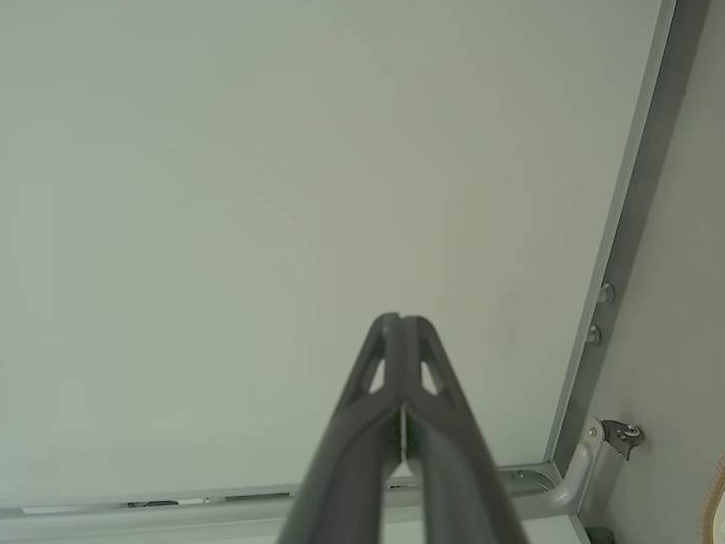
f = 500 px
Measured from the camera, the closer of the spot at 304,59 and the spot at 85,400 is the spot at 304,59.
Of the spot at 208,533 and the spot at 634,111, the more remote from the camera is the spot at 208,533.
distance from the spot at 634,111 to the spot at 304,59 is roughly 44 cm
As the crow flies, the spot at 60,466 to the spot at 208,533 is 31 cm.
Ranking the spot at 510,267 and the spot at 60,466 by depth, the farther comes out as the spot at 60,466.
From the viewpoint of this photo, the spot at 480,334 is 83 cm away.
